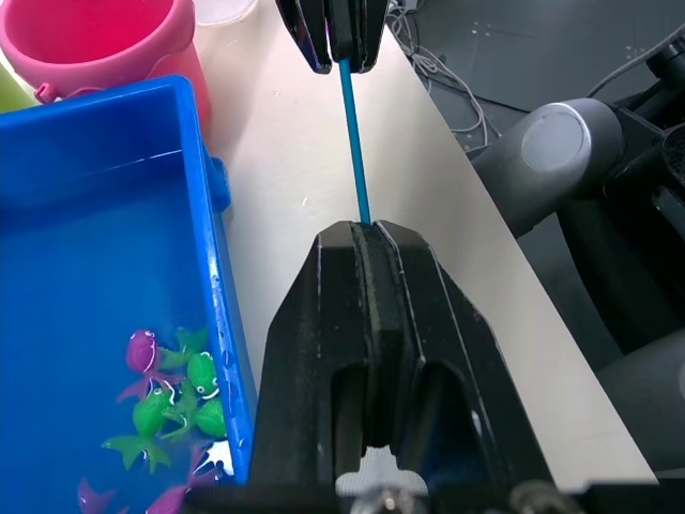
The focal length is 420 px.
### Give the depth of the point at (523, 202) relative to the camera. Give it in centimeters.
41.5 centimeters

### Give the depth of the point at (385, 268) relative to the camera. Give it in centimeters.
6.8 centimeters

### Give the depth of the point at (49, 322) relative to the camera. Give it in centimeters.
25.5 centimeters

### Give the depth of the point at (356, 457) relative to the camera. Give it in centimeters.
6.5 centimeters

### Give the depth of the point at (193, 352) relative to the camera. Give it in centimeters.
23.3 centimeters

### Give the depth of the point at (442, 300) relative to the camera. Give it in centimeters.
6.4 centimeters

